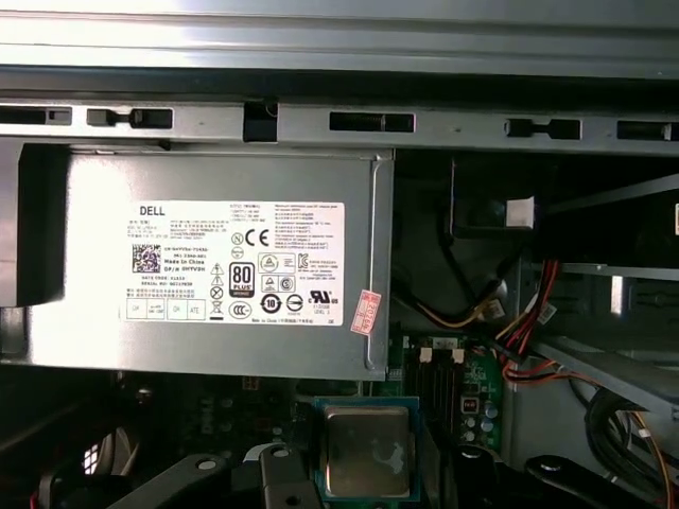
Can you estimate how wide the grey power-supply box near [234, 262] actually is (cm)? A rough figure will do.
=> I'd estimate 8 centimeters.
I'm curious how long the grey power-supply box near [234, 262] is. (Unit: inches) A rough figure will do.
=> Somewhere around 4 inches.
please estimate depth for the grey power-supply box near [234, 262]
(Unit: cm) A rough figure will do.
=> Roughly 15 centimeters from the viewpoint.
